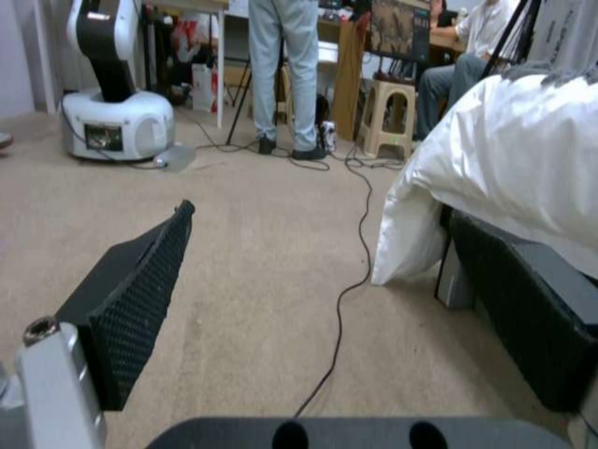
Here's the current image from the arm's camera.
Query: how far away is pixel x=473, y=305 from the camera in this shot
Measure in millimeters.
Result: 912 millimeters
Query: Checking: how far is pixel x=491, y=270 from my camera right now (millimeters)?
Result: 99 millimeters
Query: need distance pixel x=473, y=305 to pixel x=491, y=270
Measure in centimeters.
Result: 94.7 centimeters
